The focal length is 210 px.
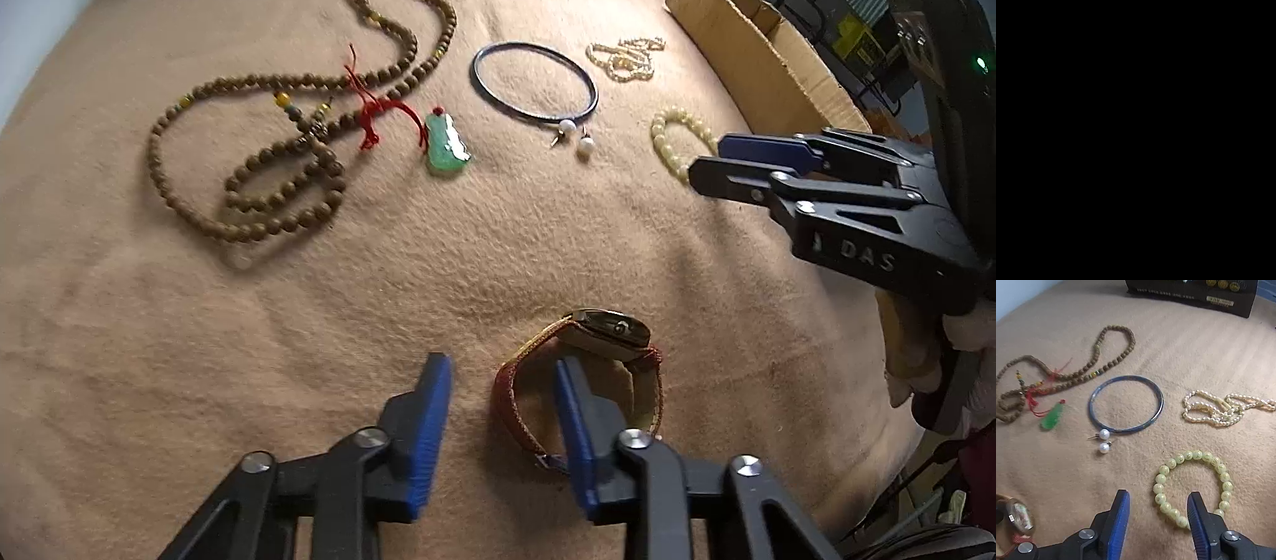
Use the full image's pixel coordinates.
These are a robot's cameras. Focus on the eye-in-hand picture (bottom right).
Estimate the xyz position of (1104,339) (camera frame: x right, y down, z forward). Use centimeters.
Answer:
(-4.5, -10.9, 26.4)

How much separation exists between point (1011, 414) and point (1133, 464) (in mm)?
156

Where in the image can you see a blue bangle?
[1154, 413]

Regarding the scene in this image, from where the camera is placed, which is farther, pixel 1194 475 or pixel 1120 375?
pixel 1120 375

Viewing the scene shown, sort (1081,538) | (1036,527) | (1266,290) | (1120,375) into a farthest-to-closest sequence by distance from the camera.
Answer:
(1266,290)
(1120,375)
(1036,527)
(1081,538)

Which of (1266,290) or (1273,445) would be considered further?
(1266,290)

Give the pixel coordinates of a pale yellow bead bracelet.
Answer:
[1193, 457]

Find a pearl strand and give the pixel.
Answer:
(1224, 408)

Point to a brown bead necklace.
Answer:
(1107,359)

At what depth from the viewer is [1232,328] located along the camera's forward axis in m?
0.269

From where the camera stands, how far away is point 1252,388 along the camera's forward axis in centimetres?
19.6

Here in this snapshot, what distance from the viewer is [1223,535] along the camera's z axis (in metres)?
0.070

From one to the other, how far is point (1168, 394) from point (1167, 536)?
12.8 centimetres

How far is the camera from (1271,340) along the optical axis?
253 mm

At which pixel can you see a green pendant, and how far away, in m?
(1052, 417), 0.193 m

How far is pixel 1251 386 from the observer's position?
0.647 feet

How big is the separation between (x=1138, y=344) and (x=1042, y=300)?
0.343 metres

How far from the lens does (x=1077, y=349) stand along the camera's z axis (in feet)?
0.847

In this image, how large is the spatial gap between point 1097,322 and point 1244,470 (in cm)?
28.6

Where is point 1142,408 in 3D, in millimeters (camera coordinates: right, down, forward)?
(6, -10, 190)

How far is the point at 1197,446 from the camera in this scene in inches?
6.42

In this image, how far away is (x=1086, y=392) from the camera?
0.210 meters
